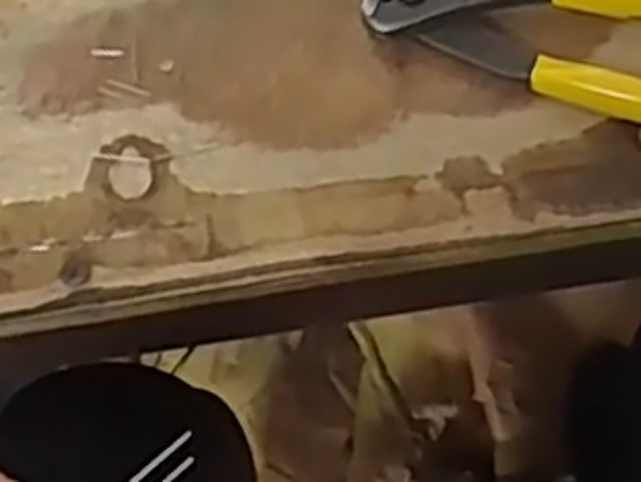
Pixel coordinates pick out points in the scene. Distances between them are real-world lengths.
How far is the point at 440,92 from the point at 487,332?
0.563 m

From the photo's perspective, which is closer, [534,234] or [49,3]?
[534,234]

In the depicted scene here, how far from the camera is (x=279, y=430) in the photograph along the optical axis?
3.455ft

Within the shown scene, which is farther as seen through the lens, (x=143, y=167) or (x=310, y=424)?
(x=310, y=424)

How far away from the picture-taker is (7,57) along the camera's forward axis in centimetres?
39.6

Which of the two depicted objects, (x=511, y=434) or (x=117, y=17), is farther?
(x=511, y=434)

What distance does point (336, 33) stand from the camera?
1.251 feet

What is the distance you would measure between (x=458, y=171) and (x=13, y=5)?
0.548 ft

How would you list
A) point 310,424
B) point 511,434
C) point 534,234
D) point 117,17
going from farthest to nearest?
point 310,424
point 511,434
point 117,17
point 534,234

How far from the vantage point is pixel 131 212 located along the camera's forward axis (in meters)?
0.364

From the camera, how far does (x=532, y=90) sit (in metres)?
0.354

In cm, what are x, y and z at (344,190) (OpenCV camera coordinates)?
(0.8, -1.6, 35.4)

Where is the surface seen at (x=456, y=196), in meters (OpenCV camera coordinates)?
(0.041, -0.014, 0.347)

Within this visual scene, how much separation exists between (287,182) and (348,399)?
70.7 cm

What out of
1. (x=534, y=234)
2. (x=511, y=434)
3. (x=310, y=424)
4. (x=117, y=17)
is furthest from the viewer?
(x=310, y=424)

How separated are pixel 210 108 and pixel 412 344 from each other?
636 millimetres

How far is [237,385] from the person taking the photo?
3.499 ft

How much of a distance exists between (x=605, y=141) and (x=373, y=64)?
0.260ft

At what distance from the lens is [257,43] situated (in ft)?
1.266

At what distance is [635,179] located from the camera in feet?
1.114

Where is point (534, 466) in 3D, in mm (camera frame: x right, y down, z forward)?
(165, 175, 876)

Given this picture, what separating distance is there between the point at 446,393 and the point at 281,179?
639 mm

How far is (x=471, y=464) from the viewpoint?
91.8 cm
